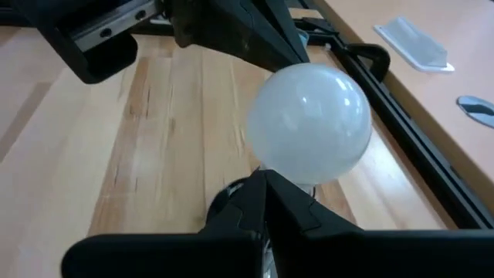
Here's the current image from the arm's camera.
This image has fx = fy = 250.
Say whether the arm needs to shift left or right to align with the globe at (308, 123). Right.
